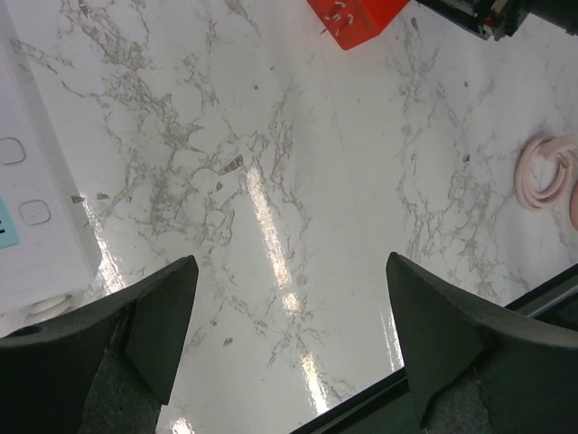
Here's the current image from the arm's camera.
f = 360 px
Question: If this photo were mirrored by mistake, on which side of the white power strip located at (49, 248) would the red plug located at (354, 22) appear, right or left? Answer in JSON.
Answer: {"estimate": "left"}

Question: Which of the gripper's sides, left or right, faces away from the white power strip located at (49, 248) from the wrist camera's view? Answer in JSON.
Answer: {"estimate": "right"}

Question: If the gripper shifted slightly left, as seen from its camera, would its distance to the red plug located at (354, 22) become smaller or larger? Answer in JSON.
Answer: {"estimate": "larger"}

